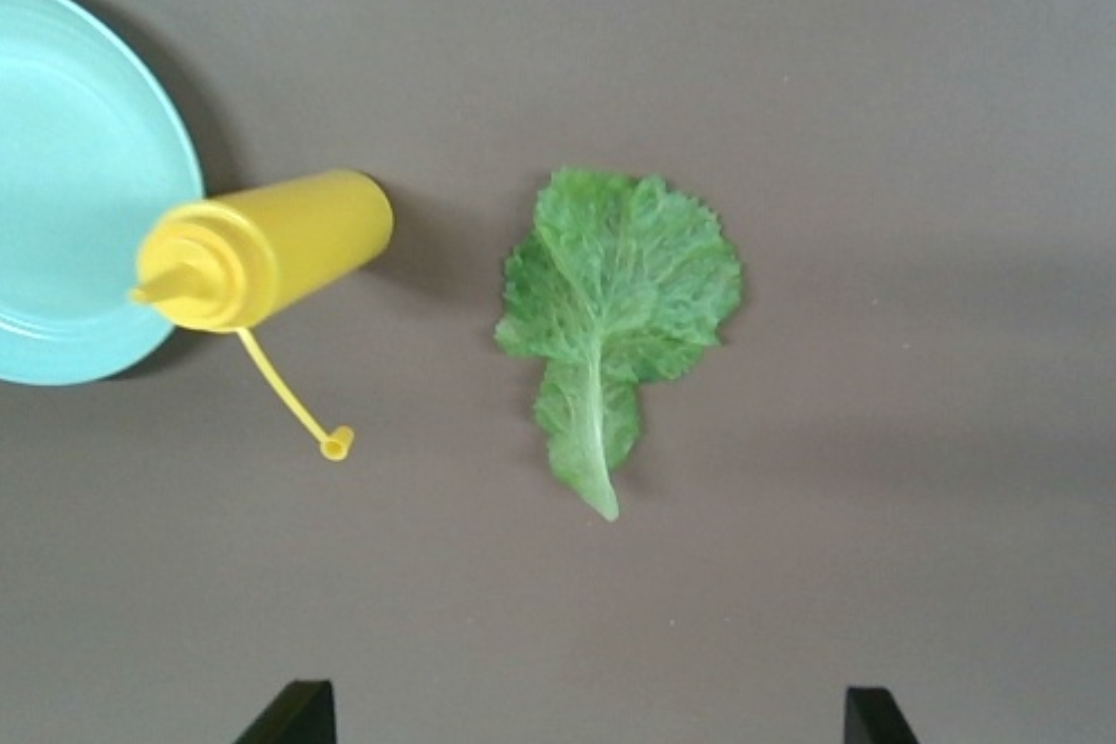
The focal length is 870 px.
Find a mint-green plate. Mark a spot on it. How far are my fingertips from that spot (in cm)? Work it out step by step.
Where the fingertips would meet: at (598, 707), depth ≈ 16.4 cm
Mint-green plate: at (63, 153), depth ≈ 42.3 cm
Ahead = object depth − fingertip depth = 42.3 − 16.4 = 25.9 cm
Right of the fingertips ≈ -28.1 cm
Down from the fingertips ≈ -17.7 cm
Distance = √(ahead² + right² + down²) = √(25.9² + (-28.1)² + (-17.7)²) = 42.1 cm
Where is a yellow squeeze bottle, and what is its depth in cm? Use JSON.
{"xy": [225, 263], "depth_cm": 29.3}
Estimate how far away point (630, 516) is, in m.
0.489
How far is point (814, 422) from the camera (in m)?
0.466
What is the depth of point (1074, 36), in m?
0.397
